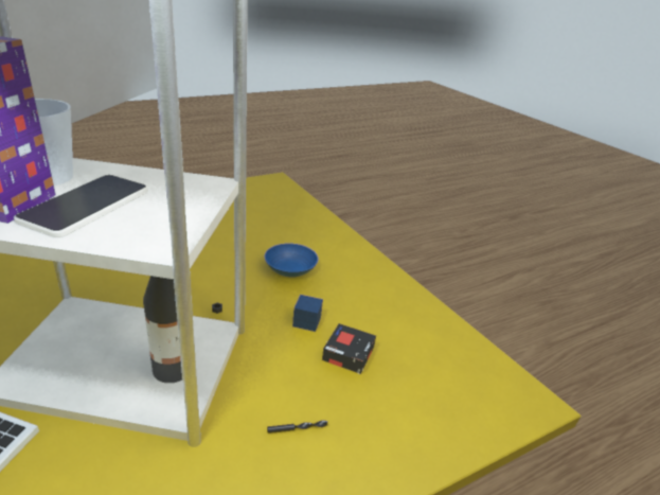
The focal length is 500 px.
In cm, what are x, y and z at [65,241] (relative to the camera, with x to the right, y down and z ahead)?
(-29.5, -0.7, 54.0)

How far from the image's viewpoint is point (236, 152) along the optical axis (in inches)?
27.50

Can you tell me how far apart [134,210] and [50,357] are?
31.7 centimetres

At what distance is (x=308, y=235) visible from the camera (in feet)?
3.918

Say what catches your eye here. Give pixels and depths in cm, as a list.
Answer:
- phone (81, 206): 59.6 cm
- box (349, 348): 82.3 cm
- cube (307, 313): 87.6 cm

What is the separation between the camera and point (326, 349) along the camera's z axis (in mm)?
816

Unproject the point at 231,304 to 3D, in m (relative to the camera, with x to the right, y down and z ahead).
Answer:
(-0.188, 0.109, 0.936)

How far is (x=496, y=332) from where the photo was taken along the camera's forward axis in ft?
7.442

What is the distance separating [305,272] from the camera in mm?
1015

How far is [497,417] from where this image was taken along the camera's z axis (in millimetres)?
768

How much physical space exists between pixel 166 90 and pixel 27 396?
0.521m

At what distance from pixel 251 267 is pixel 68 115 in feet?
1.641

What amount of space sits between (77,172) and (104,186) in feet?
0.269

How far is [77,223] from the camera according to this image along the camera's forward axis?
1.843ft

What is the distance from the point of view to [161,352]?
0.697 metres
